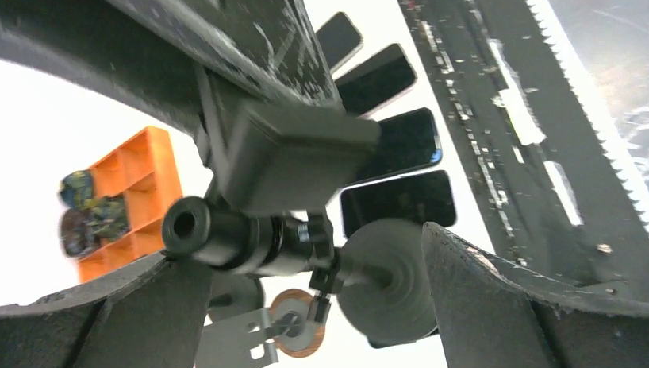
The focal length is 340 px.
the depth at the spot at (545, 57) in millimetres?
Roughly 380 millimeters.

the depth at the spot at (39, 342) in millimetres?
Roughly 54 millimeters.

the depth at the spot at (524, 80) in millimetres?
Roughly 387 millimeters.

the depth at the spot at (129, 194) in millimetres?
Roughly 621 millimeters.

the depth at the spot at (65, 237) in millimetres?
Roughly 654 millimeters.

